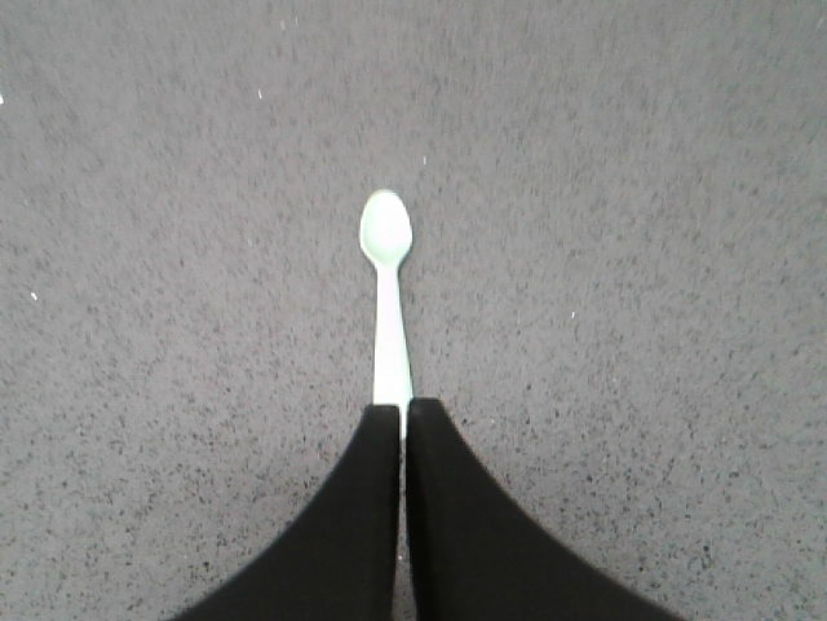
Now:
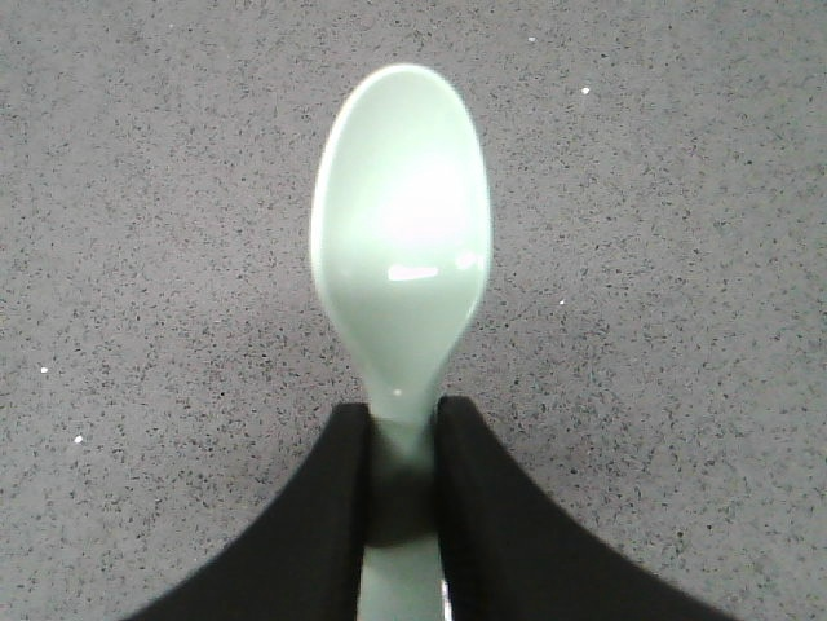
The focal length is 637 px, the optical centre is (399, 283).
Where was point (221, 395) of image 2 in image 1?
[228, 394]
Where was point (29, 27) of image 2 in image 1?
[77, 66]
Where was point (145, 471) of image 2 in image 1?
[143, 467]
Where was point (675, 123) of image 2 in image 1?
[680, 158]
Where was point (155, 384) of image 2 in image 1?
[162, 382]
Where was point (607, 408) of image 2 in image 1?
[623, 418]
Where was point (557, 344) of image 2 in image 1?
[570, 354]
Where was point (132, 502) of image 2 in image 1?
[126, 498]
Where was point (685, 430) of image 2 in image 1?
[705, 442]
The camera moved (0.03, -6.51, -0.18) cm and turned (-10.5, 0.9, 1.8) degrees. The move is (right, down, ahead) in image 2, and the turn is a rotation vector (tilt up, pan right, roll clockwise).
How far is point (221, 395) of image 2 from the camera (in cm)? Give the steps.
In image 1: (228, 394)
Lens distortion: small
Corrected for the turn = (228, 394) rotated by (10.5, -0.9, -1.8) degrees = (222, 282)
Shift in y = 282 − 395 = -113 px
Pixels from centre = 282 − 283 = -1 px
Depth = (focal length × move down − pixels from centre × move ahead) / shift = (637 × (-6.51) − (-1) × (-0.18)) / (-113) = (-4146.87 − 0.18) / (-113) = -4147.05 / (-113) = 36.7 cm
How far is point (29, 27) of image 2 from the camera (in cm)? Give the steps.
In image 1: (77, 66)
Lens distortion: small
Corrected for the turn = (77, 66) rotated by (10.5, -0.9, -1.8) degrees = (27, -65)
Shift in y = -65 − 27 = -92 px
Pixels from centre = -65 − 283 = -348 px
Depth = (focal length × move down − pixels from centre × move ahead) / shift = (637 × (-6.51) − (-348) × (-0.18)) / (-92) = (-4146.87 − 62.64) / (-92) = -4209.51 / (-92) = 45.8 cm
